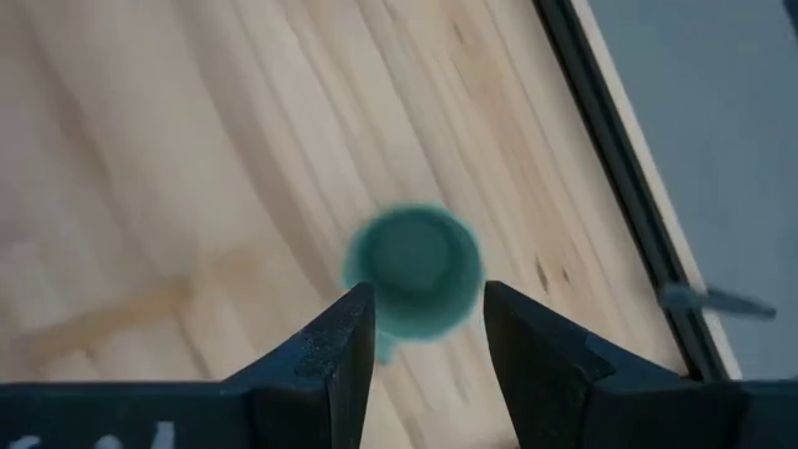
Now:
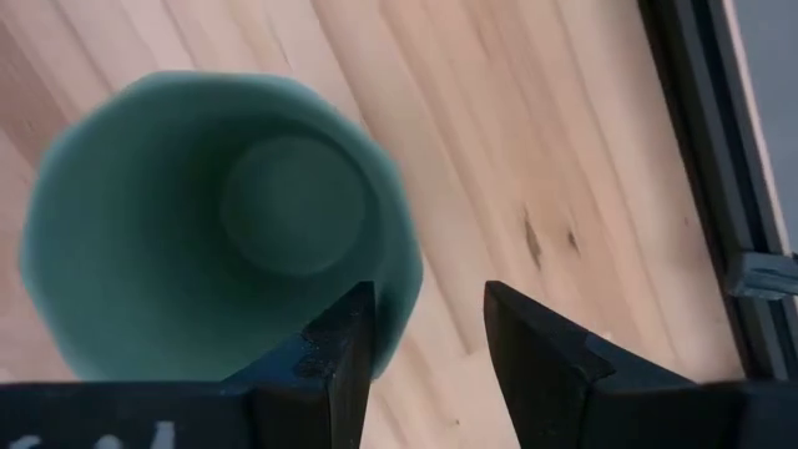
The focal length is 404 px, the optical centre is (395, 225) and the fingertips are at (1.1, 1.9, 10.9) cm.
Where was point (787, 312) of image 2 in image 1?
[699, 324]
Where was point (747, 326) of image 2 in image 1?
[681, 335]
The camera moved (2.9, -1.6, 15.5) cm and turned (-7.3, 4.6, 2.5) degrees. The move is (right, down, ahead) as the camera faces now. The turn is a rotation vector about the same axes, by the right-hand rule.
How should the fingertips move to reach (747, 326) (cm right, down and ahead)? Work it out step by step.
Same point in image 1: (681, 335)
Lens distortion: small
Without the rotation = (681, 335) rotated by (7.3, -4.6, -2.5) degrees = (632, 266)
Disparity in x = 632 - 747 = -115 px
Pixels from centre = 632 - 395 = 237 px
Depth = (focal length * move right - pixels from centre * move ahead) / disparity = (404 * 2.9 - 237 * 15.5) / (-115) = (1171.6 - 3673.5) / (-115) = -2501.9 / (-115) = 21.8 cm
Right of the camera ≈ 19.3 cm
Down from the camera ≈ 5.5 cm
Offset = (right, down, depth) - fingertips = (19.3, 5.5, 21.8) - (1.1, 1.9, 10.9) = (18.2, 3.6, 10.9) cm
Between the fingers? no
